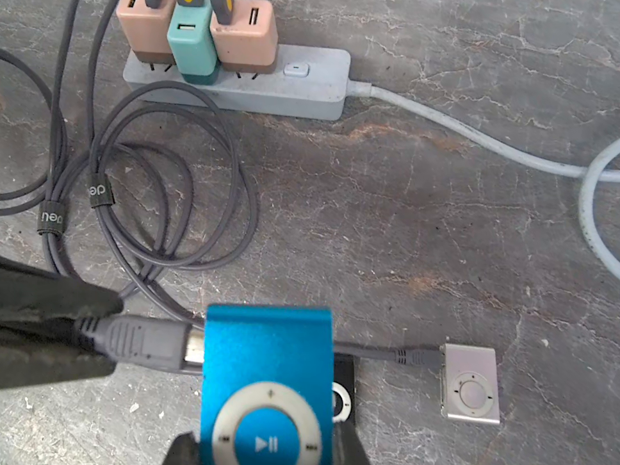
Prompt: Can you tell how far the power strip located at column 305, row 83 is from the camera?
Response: 12.4 in

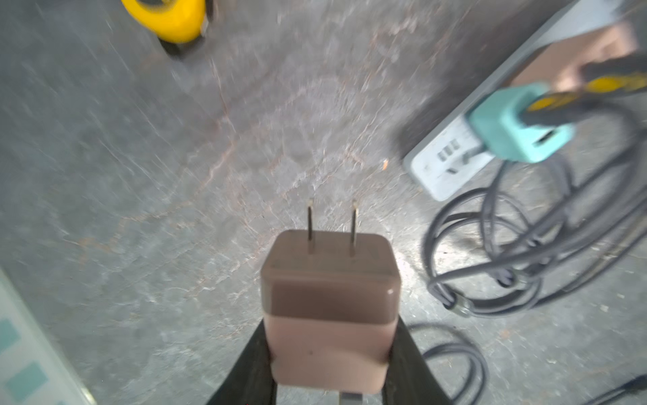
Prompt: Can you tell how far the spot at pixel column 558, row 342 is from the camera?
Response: 9.7 in

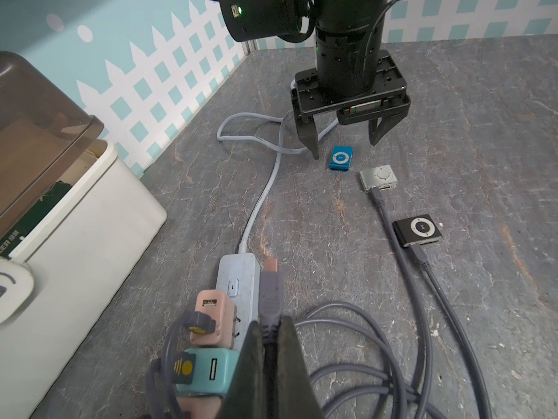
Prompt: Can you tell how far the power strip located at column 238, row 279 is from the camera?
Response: 10.1 in

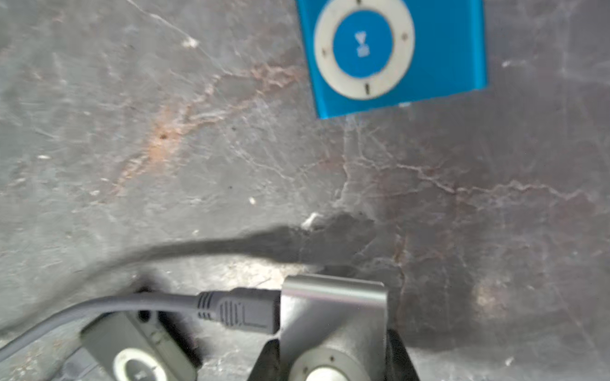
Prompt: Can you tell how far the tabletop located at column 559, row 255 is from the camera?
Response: 3.1 in

